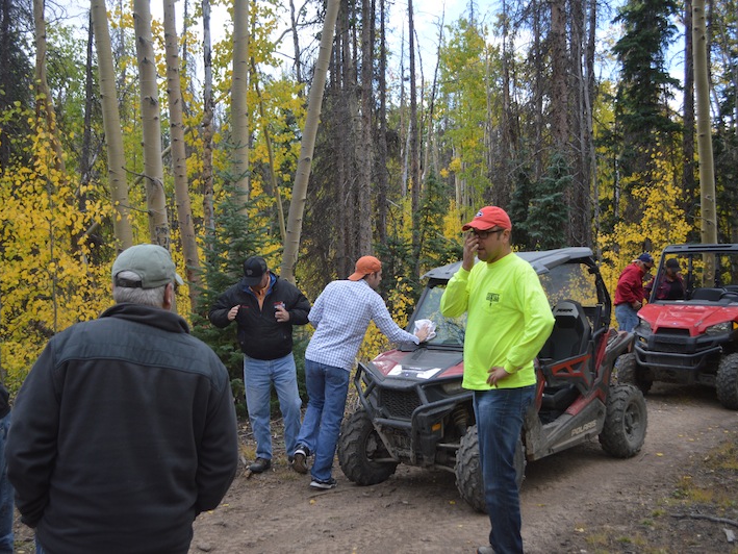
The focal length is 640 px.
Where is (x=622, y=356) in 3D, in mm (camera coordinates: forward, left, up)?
(9680, -3802, -1192)

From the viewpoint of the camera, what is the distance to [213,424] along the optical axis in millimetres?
2409

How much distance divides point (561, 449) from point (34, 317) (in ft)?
30.4

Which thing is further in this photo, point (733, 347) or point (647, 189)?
point (647, 189)

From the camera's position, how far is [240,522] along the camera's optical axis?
5.16 metres

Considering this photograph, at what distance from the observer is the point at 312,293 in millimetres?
21541

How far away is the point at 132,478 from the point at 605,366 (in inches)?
204

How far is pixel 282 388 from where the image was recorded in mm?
6357

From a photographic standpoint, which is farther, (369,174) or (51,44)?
(51,44)

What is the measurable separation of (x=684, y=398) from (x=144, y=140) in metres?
8.34

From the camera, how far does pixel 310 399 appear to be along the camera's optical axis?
607cm

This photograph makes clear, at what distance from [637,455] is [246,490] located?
3966 mm

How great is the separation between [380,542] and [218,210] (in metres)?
5.69

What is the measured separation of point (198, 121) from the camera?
14680mm

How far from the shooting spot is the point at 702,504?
514 centimetres

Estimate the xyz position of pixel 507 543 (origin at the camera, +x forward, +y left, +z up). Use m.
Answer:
(3.83, -0.82, -1.58)

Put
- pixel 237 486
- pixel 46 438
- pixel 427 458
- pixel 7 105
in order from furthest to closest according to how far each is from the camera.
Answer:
1. pixel 7 105
2. pixel 237 486
3. pixel 427 458
4. pixel 46 438

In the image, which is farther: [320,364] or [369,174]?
[369,174]

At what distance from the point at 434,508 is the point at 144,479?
353cm

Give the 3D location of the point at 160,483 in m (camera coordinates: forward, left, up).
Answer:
(2.26, 0.73, -0.73)

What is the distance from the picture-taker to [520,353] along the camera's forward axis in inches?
145

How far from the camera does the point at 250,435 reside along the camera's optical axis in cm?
777

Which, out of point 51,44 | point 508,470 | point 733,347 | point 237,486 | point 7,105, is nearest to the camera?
point 508,470
